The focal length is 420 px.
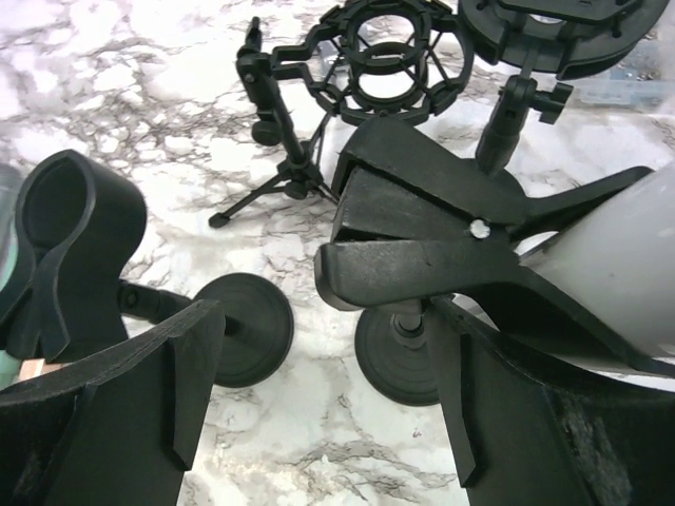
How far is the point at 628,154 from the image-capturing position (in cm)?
39.6

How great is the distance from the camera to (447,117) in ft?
1.429

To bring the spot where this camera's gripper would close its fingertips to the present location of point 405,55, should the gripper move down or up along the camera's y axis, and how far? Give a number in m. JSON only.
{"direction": "up", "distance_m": 0.129}

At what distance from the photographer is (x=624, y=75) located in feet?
1.355

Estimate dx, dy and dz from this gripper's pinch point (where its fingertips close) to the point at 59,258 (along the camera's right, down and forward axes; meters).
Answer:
(-0.118, -0.018, 0.032)

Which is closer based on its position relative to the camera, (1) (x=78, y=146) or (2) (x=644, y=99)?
(2) (x=644, y=99)

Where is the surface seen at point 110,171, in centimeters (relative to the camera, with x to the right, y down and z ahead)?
(-11.4, -4.2, 20.4)

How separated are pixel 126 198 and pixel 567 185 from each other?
1.249ft

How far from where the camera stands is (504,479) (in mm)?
81

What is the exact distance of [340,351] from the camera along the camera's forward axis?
1.265ft

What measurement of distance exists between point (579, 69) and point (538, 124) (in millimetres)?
209

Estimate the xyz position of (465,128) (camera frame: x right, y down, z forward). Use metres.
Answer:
(0.130, -0.132, 0.429)

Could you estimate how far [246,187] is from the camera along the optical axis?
449 mm

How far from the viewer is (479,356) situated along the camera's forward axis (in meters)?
0.095

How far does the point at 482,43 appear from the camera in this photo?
0.764ft

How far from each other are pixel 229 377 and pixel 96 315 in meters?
0.210

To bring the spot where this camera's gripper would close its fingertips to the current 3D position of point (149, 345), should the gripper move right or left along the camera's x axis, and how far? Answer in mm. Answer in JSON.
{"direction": "left", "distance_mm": 40}

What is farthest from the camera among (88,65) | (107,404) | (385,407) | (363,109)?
(88,65)

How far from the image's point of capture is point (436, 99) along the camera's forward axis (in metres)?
0.230

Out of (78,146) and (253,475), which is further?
(78,146)

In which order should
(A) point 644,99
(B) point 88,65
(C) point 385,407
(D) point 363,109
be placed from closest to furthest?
1. (D) point 363,109
2. (C) point 385,407
3. (A) point 644,99
4. (B) point 88,65

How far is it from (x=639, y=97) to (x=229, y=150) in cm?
42.7

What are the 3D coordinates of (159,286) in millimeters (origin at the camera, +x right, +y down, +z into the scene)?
(-189, 32, 432)

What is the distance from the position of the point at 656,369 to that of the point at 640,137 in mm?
408

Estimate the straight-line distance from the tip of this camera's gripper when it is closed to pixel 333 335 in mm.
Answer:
248

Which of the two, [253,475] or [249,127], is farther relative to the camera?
[249,127]

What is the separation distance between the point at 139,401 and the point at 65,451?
0.076ft
